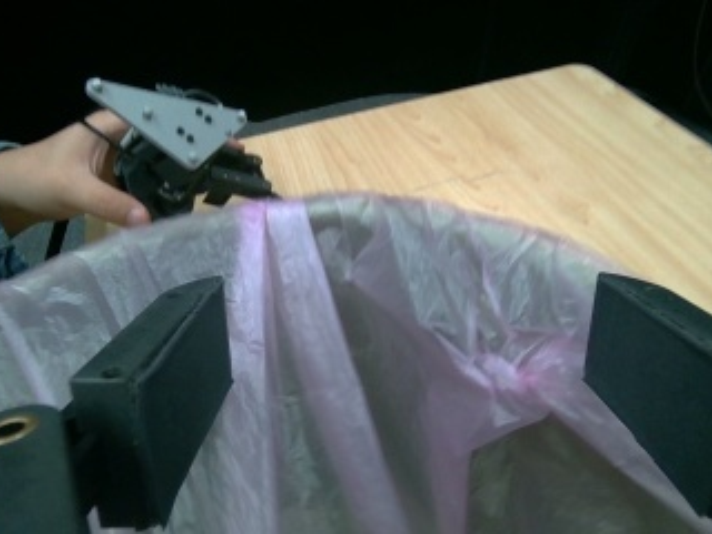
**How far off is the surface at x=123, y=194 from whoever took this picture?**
It's about 0.324 metres away.

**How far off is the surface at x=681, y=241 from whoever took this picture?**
It's about 0.390 metres away.

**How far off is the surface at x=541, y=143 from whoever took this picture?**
It's about 0.492 metres away.

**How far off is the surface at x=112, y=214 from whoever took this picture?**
It's about 0.322 metres away.

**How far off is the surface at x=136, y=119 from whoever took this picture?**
It's about 0.284 metres away.

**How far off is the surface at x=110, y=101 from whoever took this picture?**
It's about 0.277 metres away.

